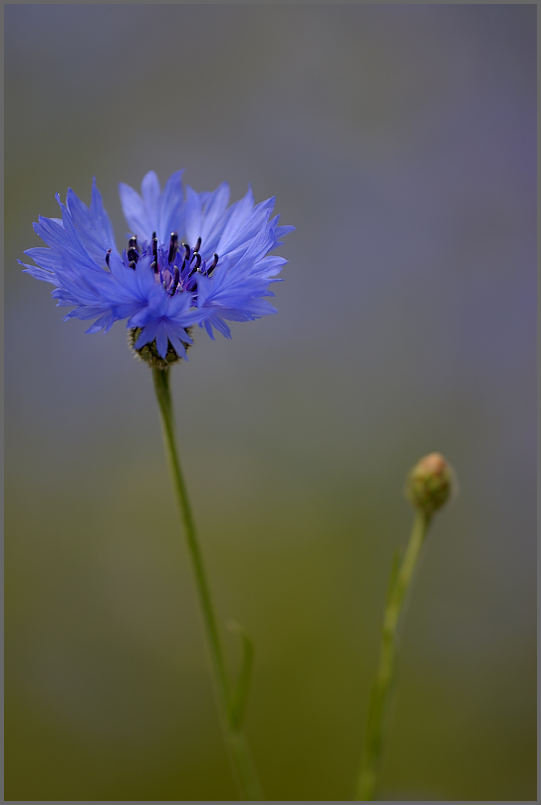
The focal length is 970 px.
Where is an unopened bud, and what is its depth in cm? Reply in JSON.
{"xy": [430, 483], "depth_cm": 15.5}
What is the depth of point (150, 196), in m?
0.154
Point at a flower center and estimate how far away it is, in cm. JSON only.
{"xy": [170, 262], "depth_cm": 14.7}
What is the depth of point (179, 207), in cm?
15.5
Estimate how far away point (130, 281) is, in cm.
12.9
